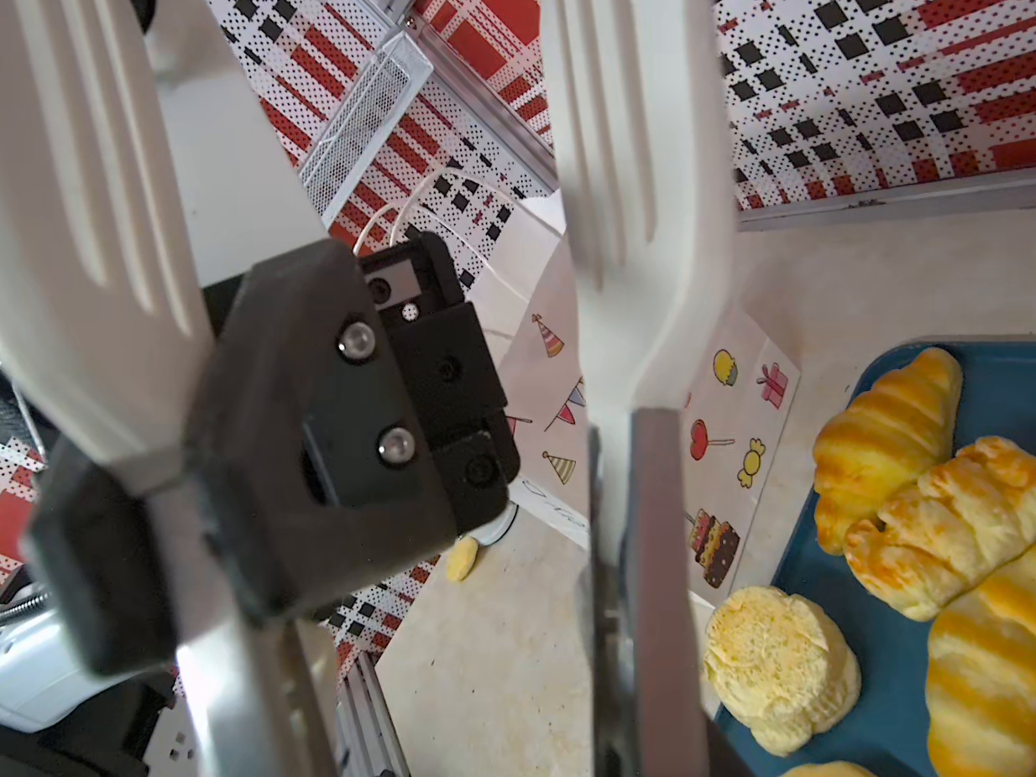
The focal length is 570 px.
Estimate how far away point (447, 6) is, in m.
0.69
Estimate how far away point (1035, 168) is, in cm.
44.8
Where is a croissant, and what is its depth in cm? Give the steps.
Location: (891, 435)
Edge pixels: (817, 503), (960, 374)
Size in the image = √((960 - 817)² + (503 - 374)²) = 193 px
Real size ≈ 12.4 cm
Distance from the camera = focal length × real size / size in the image = 570 × 12.4 / 193 = 36.6 cm
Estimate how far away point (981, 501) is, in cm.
30.8
